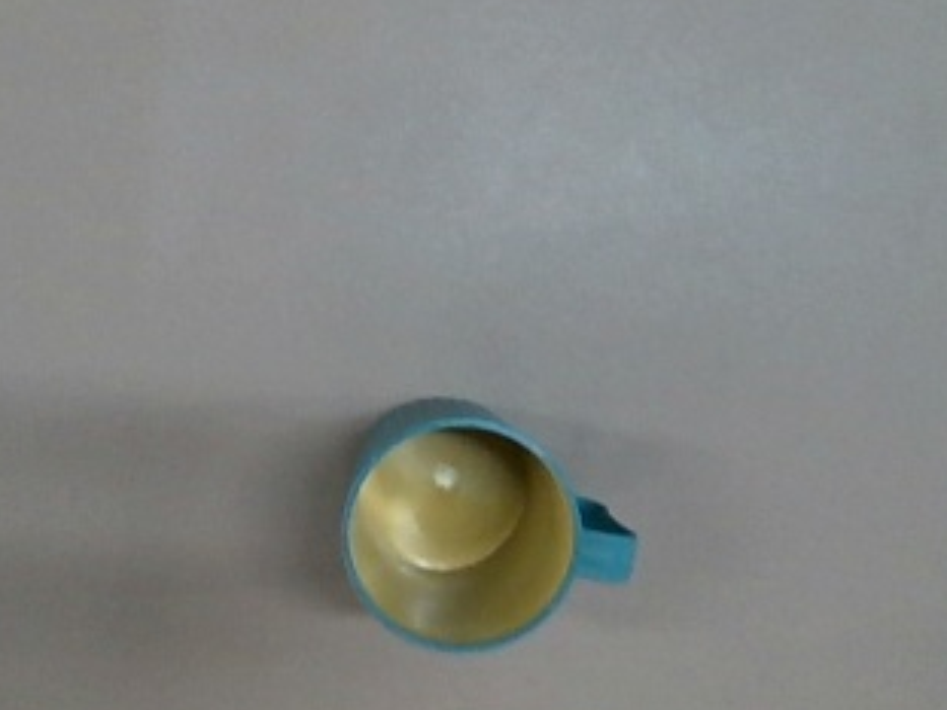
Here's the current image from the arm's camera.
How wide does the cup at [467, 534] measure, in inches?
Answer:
3.8in
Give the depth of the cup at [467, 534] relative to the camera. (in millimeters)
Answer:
498mm
